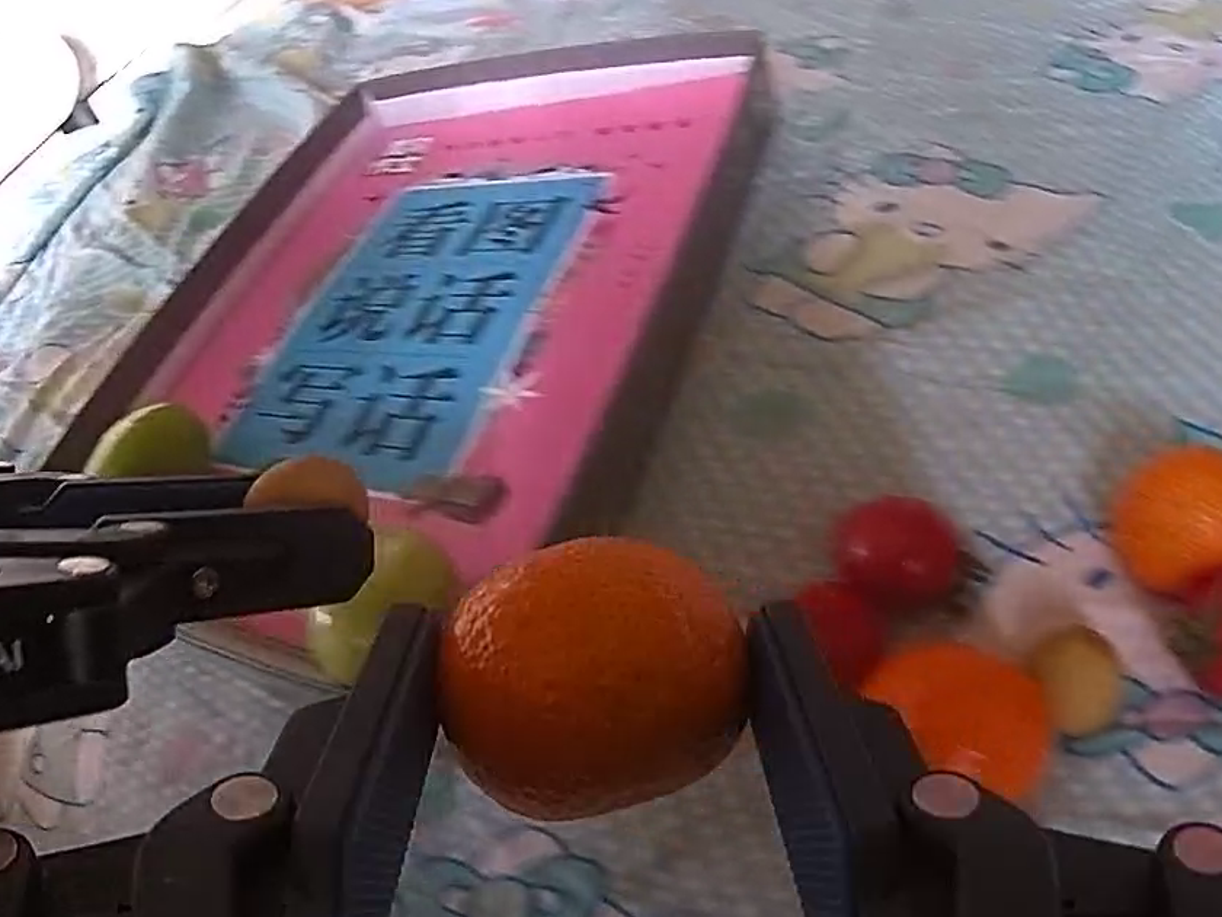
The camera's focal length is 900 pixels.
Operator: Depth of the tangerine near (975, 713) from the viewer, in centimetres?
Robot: It's about 15.7 cm away.
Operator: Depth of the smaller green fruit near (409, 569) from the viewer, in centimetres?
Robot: It's about 20.4 cm away.
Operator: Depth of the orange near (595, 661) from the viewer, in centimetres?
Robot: It's about 10.2 cm away.
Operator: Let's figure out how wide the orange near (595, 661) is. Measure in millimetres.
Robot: About 39 mm.
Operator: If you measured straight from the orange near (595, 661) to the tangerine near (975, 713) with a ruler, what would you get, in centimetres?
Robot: Somewhere around 9.7 cm.
